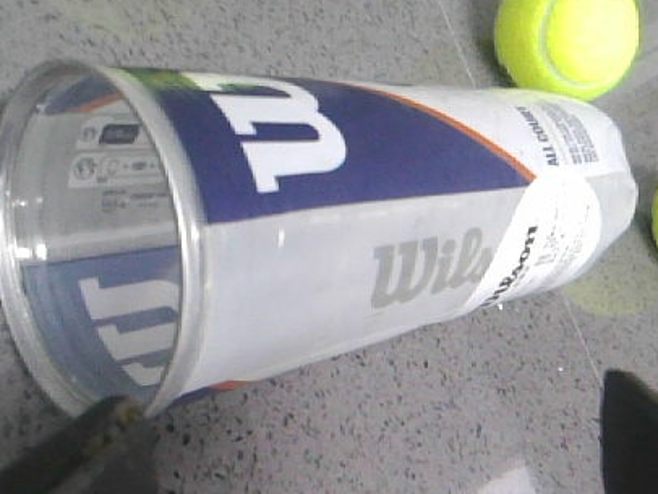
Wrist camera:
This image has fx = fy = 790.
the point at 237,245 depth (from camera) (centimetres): 14.6
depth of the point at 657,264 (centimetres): 42.7
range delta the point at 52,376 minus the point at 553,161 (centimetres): -4.6
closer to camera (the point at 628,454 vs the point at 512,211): point at 628,454
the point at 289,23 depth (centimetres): 29.7
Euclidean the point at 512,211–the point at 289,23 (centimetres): 12.7
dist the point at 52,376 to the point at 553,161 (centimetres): 14.9
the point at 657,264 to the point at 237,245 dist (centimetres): 34.3
